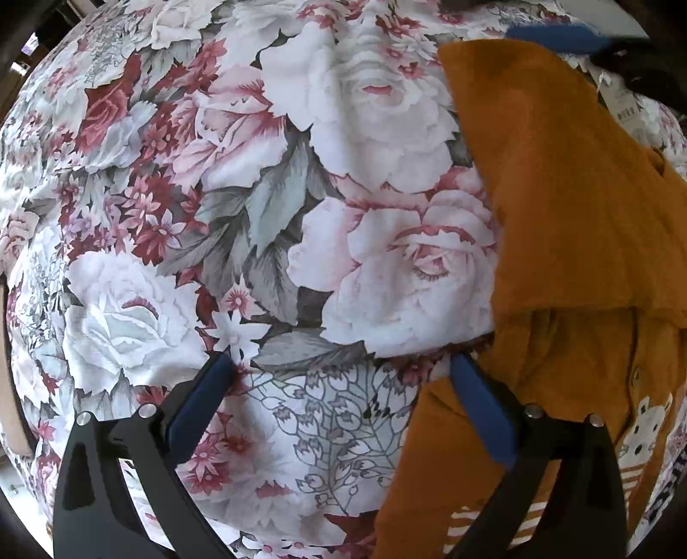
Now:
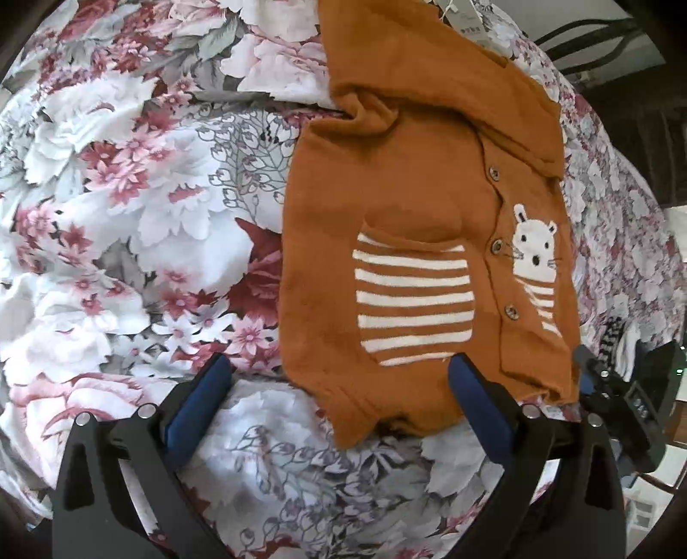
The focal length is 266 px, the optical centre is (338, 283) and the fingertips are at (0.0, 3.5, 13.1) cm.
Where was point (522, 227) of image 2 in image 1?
[639, 419]
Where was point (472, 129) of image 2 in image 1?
[634, 317]
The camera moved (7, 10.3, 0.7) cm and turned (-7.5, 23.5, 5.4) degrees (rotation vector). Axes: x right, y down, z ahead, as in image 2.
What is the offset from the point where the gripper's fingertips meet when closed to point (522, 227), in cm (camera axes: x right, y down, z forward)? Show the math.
Same point in image 1: (639, 419)
Lens distortion: too large to triangulate
Depth ~ 19.3 cm
Right of the camera ~ 16.5 cm
Down from the camera ~ -5.0 cm
Offset = (right, down, depth) - fingertips = (16.5, -5.0, 19.3) - (0.0, 3.5, 13.1) = (16.5, -8.5, 6.2) cm
Would closing now pinch that exact spot? no
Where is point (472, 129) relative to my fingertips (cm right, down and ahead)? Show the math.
Same point in image 1: (634, 317)
Lens distortion: too large to triangulate
Depth ~ 17.5 cm
Right of the camera ~ 11.2 cm
Down from the camera ~ -12.9 cm
Offset = (right, down, depth) - fingertips = (11.2, -12.9, 17.5) - (0.0, 3.5, 13.1) = (11.2, -16.4, 4.4) cm
Would closing now pinch that exact spot? no
